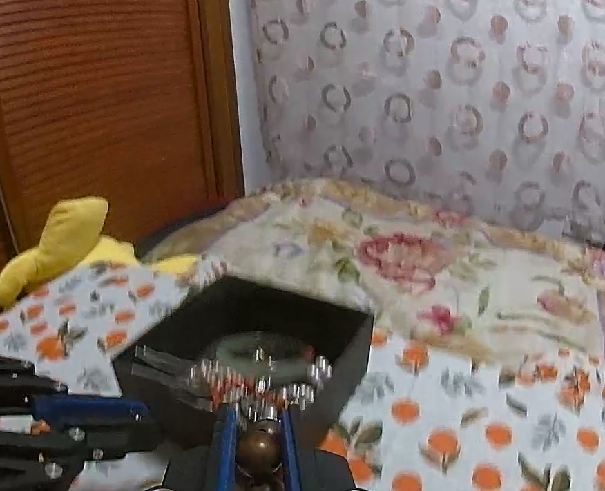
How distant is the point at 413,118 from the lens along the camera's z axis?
195.2 centimetres

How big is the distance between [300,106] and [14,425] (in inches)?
84.00

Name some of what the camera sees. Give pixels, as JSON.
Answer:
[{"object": "wooden bead bracelet", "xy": [261, 473]}]

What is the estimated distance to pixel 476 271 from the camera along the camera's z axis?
3.396 ft

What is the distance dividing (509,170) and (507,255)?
895mm

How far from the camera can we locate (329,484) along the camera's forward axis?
8.2 cm

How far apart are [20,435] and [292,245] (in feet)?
3.315

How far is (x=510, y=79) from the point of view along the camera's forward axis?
5.460ft

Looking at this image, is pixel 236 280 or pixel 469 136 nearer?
pixel 236 280

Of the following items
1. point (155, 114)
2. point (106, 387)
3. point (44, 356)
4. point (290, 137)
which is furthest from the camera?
point (290, 137)

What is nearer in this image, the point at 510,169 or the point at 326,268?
the point at 326,268

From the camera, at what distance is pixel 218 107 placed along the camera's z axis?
134.4 centimetres

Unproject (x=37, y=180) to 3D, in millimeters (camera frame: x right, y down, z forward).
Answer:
(-584, -168, 818)

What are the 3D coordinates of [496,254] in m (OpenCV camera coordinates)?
(0.550, 0.009, 1.123)

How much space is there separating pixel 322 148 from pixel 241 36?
2.549ft

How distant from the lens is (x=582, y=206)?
5.554 feet

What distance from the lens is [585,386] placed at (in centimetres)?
51.3

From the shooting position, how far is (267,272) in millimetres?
1000
